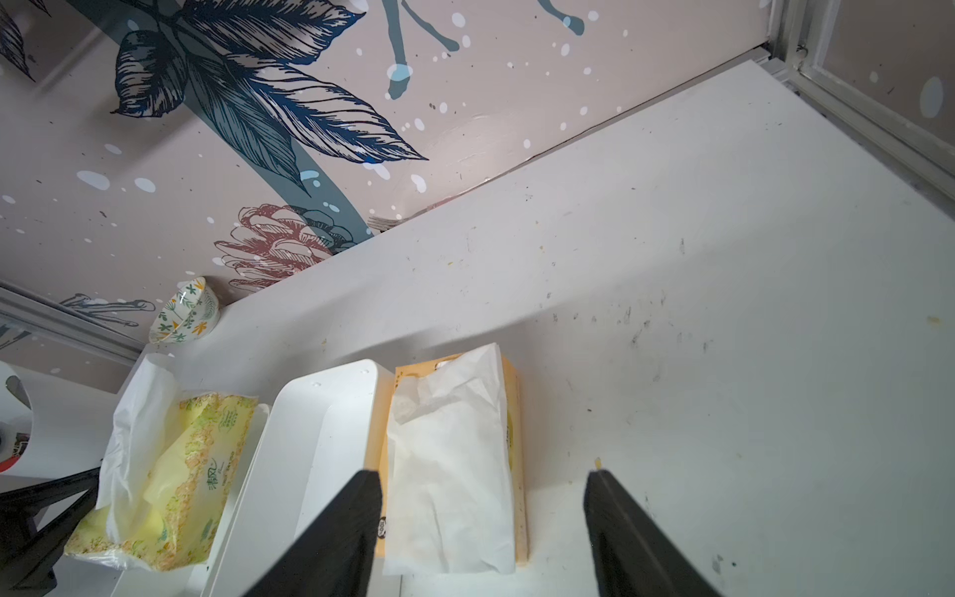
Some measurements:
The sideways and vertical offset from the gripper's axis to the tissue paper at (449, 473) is 0.020 metres left and 0.097 metres down.
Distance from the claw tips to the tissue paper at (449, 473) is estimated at 0.126 metres.
